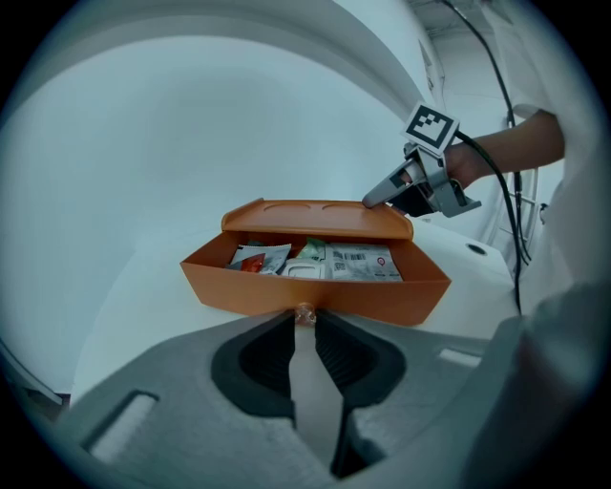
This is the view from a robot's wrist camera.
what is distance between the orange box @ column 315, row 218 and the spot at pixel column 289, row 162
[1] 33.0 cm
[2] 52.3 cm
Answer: [1]
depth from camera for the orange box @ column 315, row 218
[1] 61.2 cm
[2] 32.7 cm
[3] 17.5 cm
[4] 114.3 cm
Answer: [3]
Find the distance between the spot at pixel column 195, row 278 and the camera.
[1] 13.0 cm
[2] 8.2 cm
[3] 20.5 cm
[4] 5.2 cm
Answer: [1]
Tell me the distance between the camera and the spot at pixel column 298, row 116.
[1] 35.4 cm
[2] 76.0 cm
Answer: [1]
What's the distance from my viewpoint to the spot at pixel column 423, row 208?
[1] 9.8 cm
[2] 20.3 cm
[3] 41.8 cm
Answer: [2]
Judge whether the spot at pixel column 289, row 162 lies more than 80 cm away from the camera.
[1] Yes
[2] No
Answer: [2]
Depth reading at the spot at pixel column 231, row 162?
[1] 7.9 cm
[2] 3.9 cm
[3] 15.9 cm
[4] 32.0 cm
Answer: [4]
